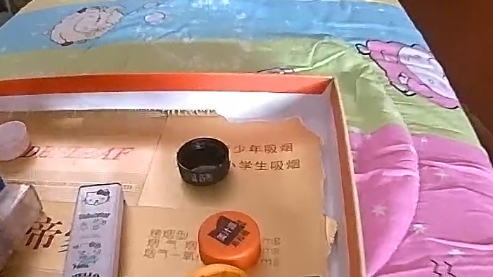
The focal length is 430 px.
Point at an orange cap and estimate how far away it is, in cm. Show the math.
Pixel: (230, 233)
Opposite edges: (197, 240), (260, 240)
Size in pixels = 260 - 197 = 63 px
Physical size ≈ 2.9 cm
Depth = focal length · physical size / size in pixels = 430 · 2.9 / 63 = 19.8 cm
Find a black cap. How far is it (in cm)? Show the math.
Pixel: (202, 157)
Opposite edges: (176, 161), (229, 161)
Size in pixels = 229 - 176 = 53 px
Physical size ≈ 3.0 cm
Depth = focal length · physical size / size in pixels = 430 · 3.0 / 53 = 24.3 cm
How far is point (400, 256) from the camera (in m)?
0.203
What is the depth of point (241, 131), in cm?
27.7
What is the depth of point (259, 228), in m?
0.204
